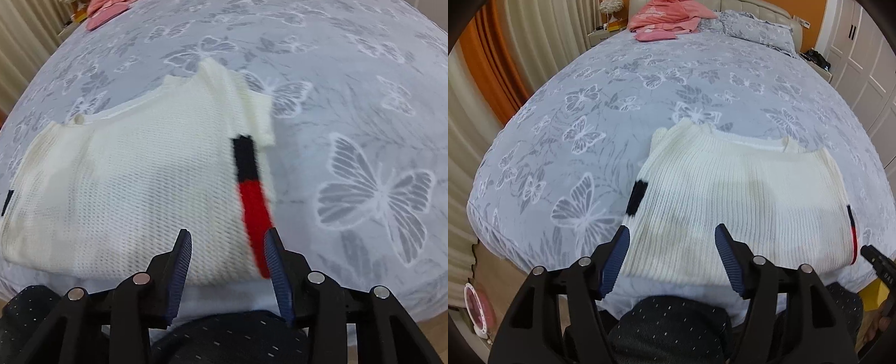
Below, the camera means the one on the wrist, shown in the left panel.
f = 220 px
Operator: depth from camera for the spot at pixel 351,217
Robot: Close to 0.188m.
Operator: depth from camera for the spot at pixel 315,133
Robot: Close to 0.240m.
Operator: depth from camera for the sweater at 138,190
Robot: Close to 0.213m.
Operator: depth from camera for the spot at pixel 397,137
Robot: Close to 0.212m.
